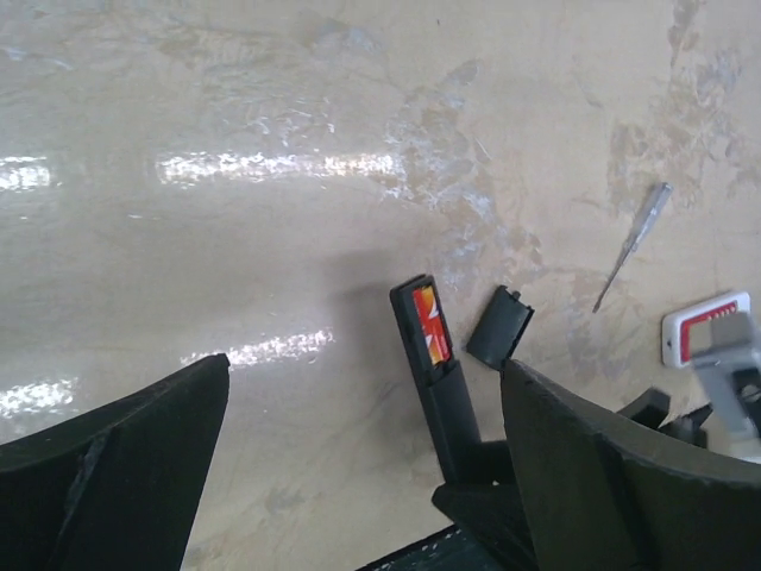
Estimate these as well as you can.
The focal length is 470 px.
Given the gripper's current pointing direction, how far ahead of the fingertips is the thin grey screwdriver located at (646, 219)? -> Approx. 0.246 metres.
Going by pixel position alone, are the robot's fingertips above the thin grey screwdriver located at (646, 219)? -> No.
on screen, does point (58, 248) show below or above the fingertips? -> Above.
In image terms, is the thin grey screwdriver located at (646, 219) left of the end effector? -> No
